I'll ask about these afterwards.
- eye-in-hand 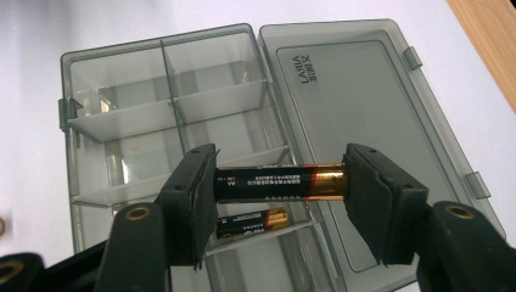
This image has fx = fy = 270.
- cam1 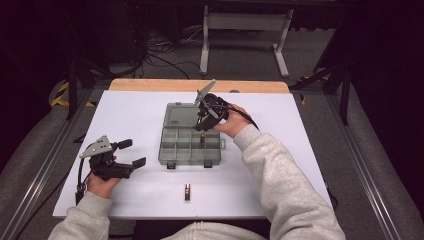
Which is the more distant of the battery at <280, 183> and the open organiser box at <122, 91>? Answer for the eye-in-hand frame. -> open organiser box
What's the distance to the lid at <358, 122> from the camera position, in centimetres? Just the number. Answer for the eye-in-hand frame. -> 21.8
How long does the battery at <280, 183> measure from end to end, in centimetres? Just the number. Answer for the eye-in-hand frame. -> 4.3
